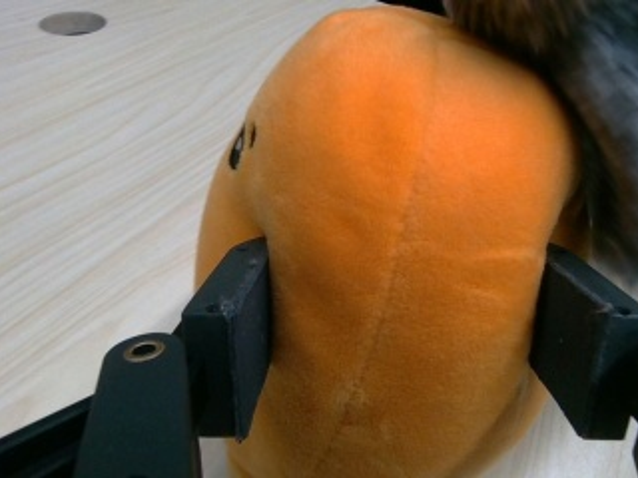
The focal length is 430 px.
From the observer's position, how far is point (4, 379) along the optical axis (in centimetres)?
17.3

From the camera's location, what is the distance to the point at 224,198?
0.340 ft

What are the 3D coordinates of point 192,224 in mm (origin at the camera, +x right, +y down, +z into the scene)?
(-65, -8, 231)

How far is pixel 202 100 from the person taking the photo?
31.0 centimetres

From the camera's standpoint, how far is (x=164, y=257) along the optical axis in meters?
0.21

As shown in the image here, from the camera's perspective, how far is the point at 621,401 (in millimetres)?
67

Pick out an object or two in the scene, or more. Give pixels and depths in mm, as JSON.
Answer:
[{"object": "orange plush toy", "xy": [393, 228], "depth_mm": 73}]

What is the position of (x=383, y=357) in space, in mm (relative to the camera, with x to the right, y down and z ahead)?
(12, 21, 76)

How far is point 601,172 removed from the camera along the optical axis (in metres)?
0.08

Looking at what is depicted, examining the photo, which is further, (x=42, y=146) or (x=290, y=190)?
(x=42, y=146)

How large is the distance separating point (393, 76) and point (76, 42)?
1.209ft

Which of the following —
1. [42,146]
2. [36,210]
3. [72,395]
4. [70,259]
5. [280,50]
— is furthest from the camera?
[280,50]

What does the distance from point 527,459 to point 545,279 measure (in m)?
0.11

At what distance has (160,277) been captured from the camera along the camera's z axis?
0.679ft

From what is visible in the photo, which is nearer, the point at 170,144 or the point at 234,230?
the point at 234,230

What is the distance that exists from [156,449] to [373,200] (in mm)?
47

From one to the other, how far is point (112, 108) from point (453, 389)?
0.30m

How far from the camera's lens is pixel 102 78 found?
1.057 ft
